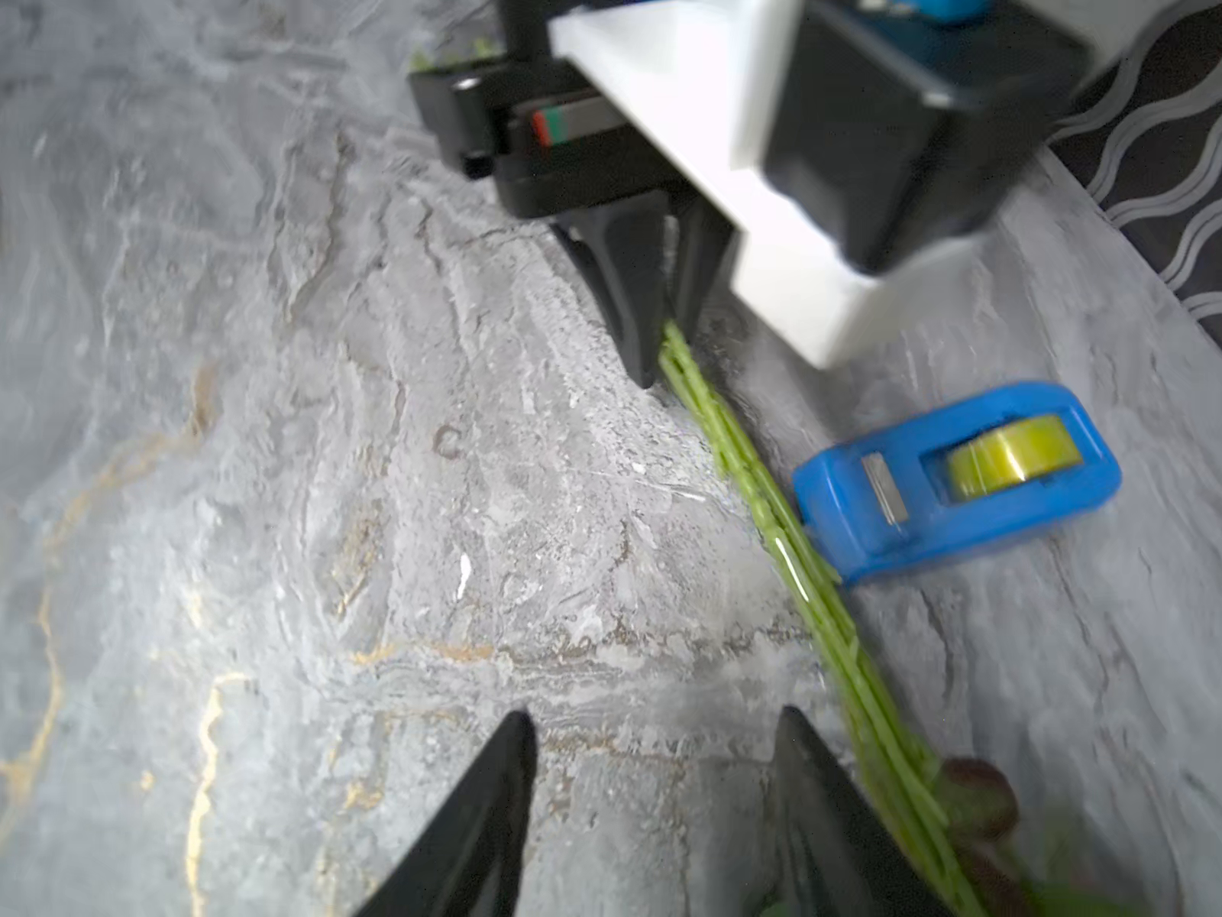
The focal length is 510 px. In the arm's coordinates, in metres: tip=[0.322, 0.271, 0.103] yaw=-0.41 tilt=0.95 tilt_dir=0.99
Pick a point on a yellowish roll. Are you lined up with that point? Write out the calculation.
Yellowish roll: pixel (1022, 450)
Spot straight below the gripper: (596, 733)
Offset right in the picture ≈ 0.143 m
Offset up in the picture ≈ 0.088 m
Picture right, in the arm's axes = (cos(yaw), sin(yaw)) = (cos(-0.41), sin(-0.41)) = (0.917, -0.399)
Picture up, in the arm's axes = (-sin(yaw), cos(yaw)) = (0.399, 0.917)
Move = offset right * picture right + offset up * picture up = 0.143 * (0.917, -0.399) + 0.088 * (0.399, 0.917) = (0.166, 0.024) m
Goal = tip + move = (0.322, 0.271) + (0.166, 0.024) = (0.488, 0.295) m
Distance to move = sqrt(0.166^2 + 0.024^2) = 0.168 m
Lined up (within 0.02 m)? 0.168 >= 0.02, so no
